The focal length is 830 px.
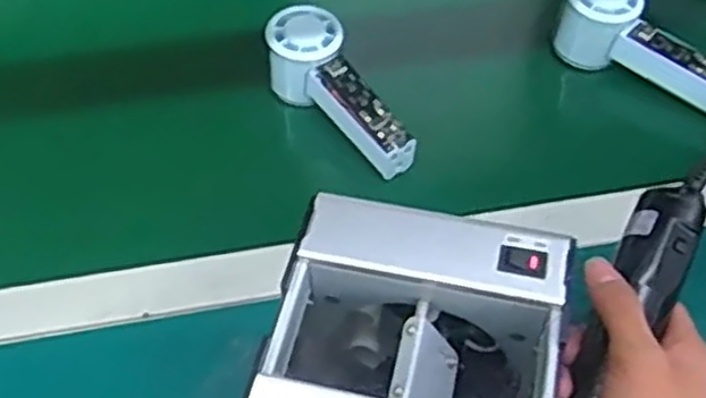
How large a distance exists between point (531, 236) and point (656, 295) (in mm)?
120

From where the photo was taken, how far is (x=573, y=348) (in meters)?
0.46

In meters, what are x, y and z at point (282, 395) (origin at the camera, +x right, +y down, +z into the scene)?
(-0.029, 0.081, 0.341)

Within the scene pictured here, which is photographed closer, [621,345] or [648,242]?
[621,345]

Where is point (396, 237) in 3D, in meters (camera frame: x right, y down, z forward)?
(0.020, 0.018, 0.388)

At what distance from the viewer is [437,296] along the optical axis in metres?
0.39

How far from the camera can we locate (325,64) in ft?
2.03

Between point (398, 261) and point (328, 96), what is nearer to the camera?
point (398, 261)

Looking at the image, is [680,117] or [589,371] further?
[680,117]

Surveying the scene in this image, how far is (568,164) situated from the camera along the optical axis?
2.365 feet

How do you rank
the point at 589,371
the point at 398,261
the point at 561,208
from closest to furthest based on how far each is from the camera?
the point at 398,261
the point at 589,371
the point at 561,208

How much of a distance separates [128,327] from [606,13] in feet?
1.37

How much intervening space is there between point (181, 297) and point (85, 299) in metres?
0.06

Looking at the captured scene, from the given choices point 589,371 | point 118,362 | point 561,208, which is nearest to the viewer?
point 589,371

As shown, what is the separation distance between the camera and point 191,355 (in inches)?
20.60

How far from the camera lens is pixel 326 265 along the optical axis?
38.3 cm

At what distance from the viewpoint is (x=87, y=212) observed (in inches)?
27.95

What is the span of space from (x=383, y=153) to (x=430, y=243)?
8.26 inches

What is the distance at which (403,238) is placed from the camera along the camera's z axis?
15.27 inches

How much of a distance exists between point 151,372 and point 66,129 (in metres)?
0.27

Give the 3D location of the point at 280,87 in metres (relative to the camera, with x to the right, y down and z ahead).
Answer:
(-0.056, -0.086, 0.642)

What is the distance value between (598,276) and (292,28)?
29.8 cm

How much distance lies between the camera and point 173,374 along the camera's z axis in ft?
1.71
